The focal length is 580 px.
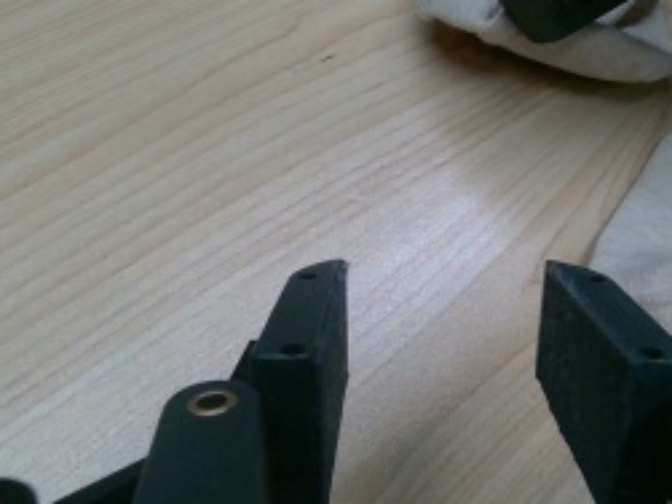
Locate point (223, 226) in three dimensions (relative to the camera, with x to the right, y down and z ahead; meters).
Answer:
(-0.031, -0.007, 0.165)

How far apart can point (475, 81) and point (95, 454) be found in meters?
0.160

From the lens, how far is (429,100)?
0.635 feet

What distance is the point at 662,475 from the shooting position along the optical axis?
0.070m

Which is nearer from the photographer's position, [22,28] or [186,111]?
[186,111]

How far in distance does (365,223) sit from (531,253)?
4.7 centimetres

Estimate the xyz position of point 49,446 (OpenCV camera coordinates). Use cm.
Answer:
(-6.3, 4.3, 13.1)

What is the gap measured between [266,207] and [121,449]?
7.3cm

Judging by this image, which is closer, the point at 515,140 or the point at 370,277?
the point at 370,277

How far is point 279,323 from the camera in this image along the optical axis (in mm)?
82

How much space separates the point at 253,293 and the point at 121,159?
63 mm

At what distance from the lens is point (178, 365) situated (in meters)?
0.142

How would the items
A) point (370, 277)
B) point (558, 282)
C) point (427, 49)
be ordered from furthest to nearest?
point (427, 49) → point (370, 277) → point (558, 282)

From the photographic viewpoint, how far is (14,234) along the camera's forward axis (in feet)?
0.540

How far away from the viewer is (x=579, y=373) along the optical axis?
83mm

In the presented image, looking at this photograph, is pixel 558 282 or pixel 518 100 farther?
pixel 518 100

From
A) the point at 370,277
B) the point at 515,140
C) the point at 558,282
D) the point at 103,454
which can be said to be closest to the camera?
the point at 558,282

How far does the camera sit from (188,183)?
0.571 ft

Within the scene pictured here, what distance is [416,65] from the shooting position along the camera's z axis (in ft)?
0.669

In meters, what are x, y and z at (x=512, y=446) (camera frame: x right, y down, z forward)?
(0.041, 0.045, 0.128)

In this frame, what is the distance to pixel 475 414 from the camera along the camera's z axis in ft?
0.436

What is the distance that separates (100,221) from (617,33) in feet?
0.547

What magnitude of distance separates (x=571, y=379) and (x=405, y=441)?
5.4 centimetres
